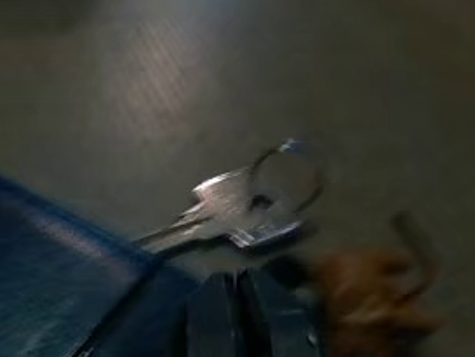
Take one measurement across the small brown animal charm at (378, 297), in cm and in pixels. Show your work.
Physical span ≈ 2.8 cm
Edge pixels: (351, 251), (411, 353)
Apparent span = √((411 − 351)² + (353 − 251)²) = 118 px
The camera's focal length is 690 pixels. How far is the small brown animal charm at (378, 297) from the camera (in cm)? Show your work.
Distance = focal length × physical span / apparent span = 690 × 2.8 / 118 = 16.4 cm
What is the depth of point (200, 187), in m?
0.188
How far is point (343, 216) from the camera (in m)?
0.191
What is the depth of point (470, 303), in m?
0.176
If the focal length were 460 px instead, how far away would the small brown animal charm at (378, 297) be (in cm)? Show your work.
Distance = focal length × physical span / apparent span = 460 × 2.8 / 118 = 10.9 cm
